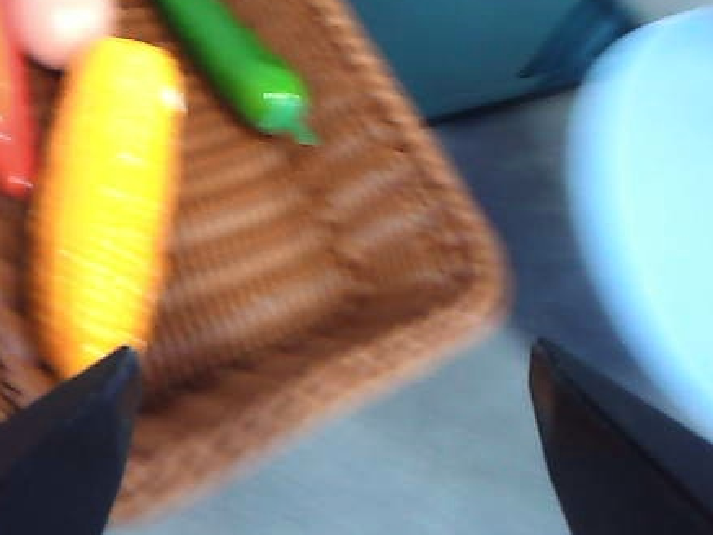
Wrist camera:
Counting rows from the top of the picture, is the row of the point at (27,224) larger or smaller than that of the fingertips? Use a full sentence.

The row number is smaller for the point at (27,224).

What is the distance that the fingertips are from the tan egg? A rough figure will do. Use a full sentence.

The gap between the jaw tips and the tan egg is about 238 millimetres.

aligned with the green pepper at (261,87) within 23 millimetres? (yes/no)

No

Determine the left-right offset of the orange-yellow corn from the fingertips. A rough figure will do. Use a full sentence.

Seen from the wrist camera, the orange-yellow corn is offset from the fingertips by 84 millimetres to the left.

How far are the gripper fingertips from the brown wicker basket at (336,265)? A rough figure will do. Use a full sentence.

The separation between the fingertips and the brown wicker basket measures 216 millimetres.

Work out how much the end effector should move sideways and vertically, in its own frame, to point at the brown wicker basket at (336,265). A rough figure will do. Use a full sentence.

To center the brown wicker basket at (336,265) on the tool axis, the gripper moves 1 millimetre to the left and 82 millimetres down.

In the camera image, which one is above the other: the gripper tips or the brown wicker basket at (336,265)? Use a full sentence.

The brown wicker basket at (336,265) appears above the gripper tips in the camera image.

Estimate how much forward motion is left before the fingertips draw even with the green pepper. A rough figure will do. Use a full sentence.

Looking down the gripper's axis, the fingertips are behind the green pepper by 216 millimetres.

